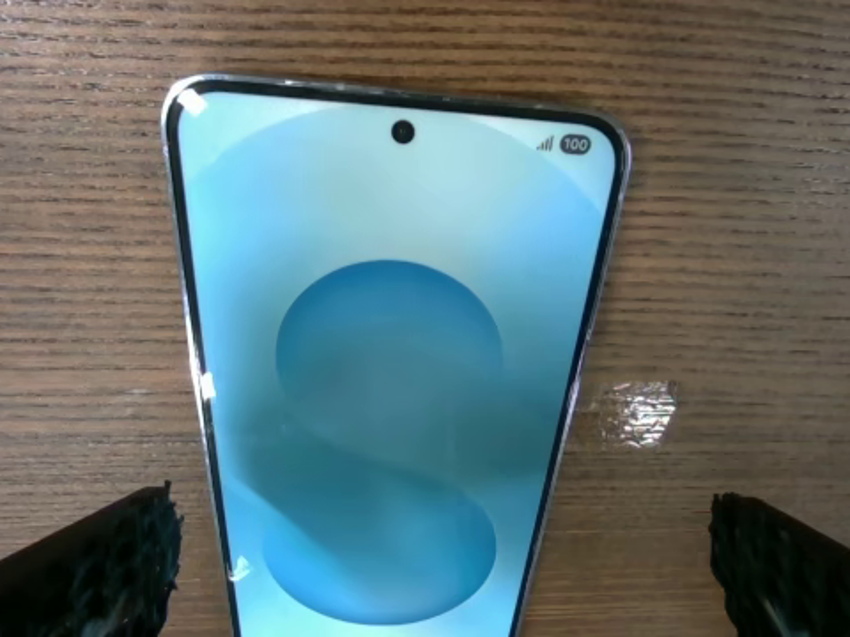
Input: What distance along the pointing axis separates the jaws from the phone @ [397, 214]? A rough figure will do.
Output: About 2 cm, forward only.
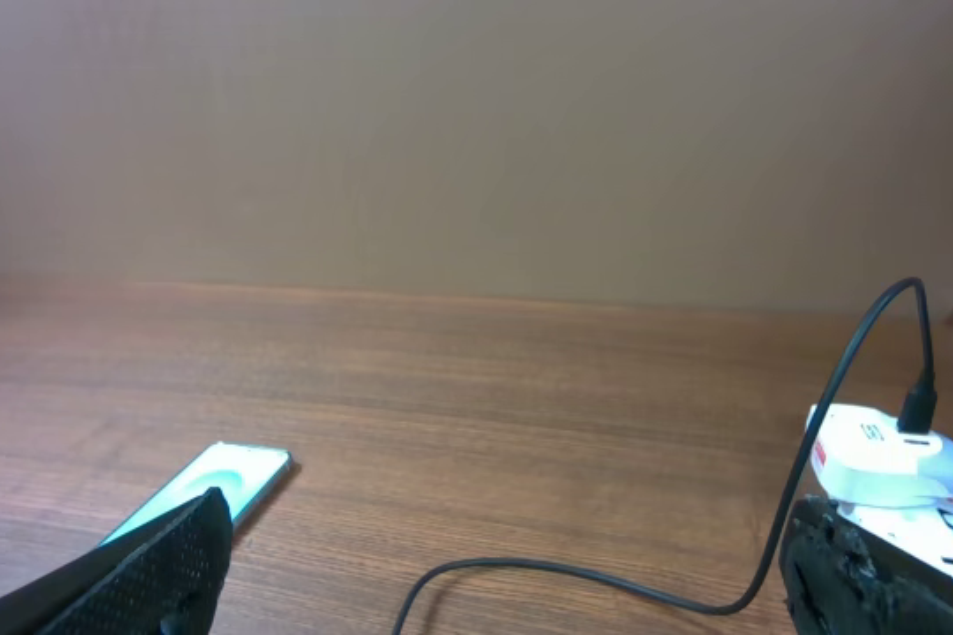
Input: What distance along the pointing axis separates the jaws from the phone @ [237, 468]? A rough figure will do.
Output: About 24 cm, forward only.
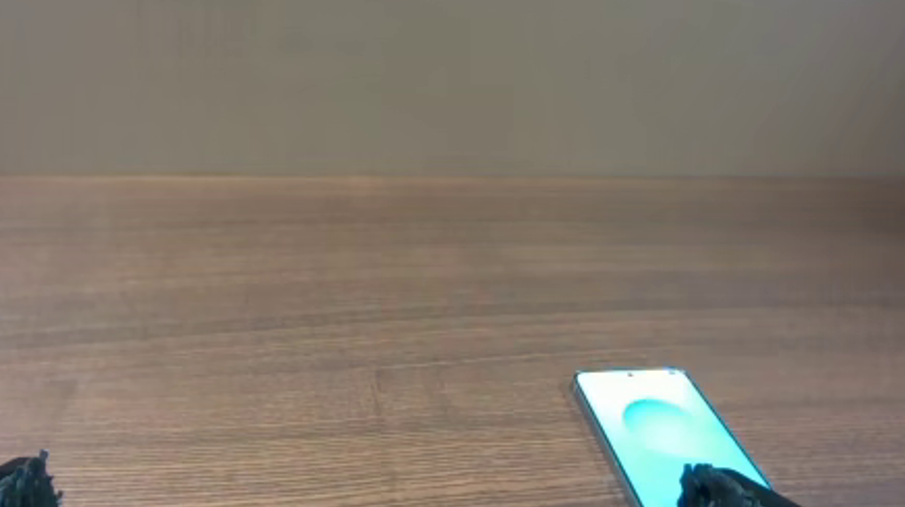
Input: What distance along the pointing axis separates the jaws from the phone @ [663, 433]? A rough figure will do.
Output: About 21 cm, forward only.
